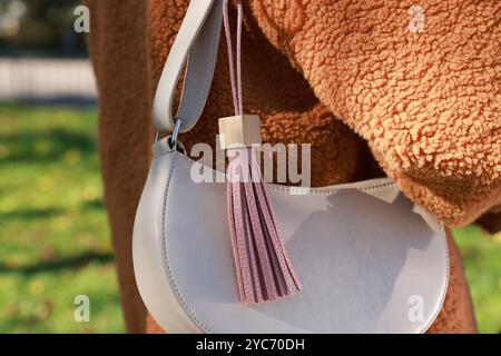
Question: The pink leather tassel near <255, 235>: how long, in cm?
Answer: 12.0

